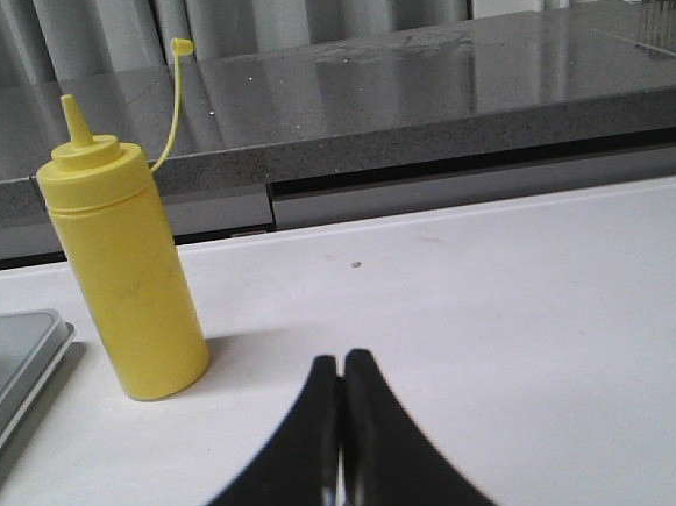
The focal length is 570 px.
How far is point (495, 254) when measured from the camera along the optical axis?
0.502 metres

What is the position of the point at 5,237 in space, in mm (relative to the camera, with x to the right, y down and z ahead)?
(-352, -16, 614)

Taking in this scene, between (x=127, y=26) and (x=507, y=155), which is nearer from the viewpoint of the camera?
(x=507, y=155)

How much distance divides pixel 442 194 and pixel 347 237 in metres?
0.114

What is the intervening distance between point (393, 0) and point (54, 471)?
97.9 cm

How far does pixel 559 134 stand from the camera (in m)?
0.547

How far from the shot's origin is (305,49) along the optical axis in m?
1.042

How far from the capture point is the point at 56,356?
42.4cm

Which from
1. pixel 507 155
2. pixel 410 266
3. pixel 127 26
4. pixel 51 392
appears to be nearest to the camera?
pixel 51 392

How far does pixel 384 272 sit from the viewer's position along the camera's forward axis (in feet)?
1.650

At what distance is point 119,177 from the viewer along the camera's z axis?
324 mm

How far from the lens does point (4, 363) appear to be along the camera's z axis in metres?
0.398

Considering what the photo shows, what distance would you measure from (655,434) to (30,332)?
0.415 metres

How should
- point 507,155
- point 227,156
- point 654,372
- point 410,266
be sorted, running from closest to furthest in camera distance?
point 654,372 → point 410,266 → point 227,156 → point 507,155

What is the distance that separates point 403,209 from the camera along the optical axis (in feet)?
1.986

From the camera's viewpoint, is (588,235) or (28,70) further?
(28,70)

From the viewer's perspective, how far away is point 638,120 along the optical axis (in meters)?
0.541

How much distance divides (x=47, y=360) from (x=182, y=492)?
15.5 cm

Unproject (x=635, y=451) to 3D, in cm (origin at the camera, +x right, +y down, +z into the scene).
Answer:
(15.7, 10.5, 30.6)

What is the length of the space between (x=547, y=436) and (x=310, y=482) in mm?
290

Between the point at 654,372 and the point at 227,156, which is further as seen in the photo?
the point at 227,156

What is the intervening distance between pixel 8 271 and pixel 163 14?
0.649 m

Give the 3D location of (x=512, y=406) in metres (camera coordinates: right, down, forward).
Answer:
(0.105, 0.092, 0.347)
